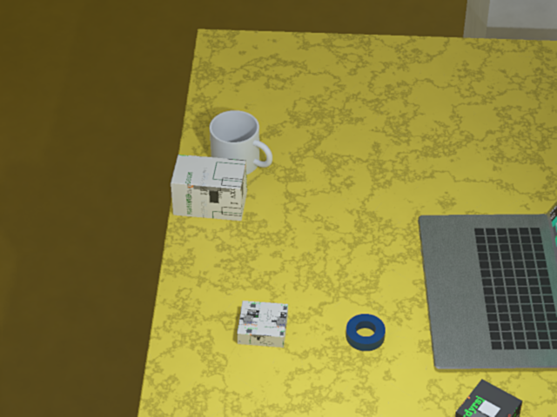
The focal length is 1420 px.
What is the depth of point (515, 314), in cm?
226.9
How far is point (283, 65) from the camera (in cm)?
272.7
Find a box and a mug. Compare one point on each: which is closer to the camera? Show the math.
Box: at (263, 324), depth ≈ 223.7 cm
Mug: at (238, 139), depth ≈ 256.1 cm
Compare the depths: 223.7 < 256.1
Closer: box
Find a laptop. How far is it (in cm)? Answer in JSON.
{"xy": [491, 290], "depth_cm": 230.4}
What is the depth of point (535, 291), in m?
2.303
